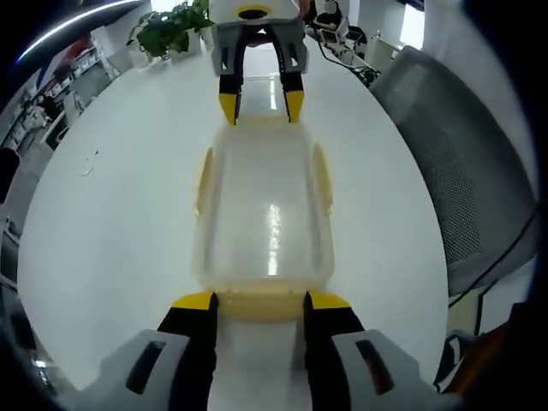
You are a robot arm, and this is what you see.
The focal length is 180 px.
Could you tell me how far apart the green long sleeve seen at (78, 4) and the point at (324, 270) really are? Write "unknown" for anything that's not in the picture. unknown
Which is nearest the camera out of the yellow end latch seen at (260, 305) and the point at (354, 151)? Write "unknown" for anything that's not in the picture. The yellow end latch seen at (260, 305).
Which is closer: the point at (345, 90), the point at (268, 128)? The point at (268, 128).
